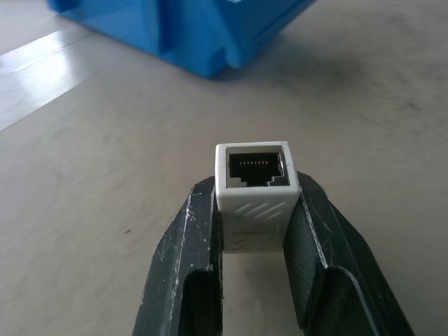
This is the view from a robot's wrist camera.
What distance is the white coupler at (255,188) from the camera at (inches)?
2.8 in.
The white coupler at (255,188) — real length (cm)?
3.3 cm.
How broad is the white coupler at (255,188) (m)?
0.021 m.
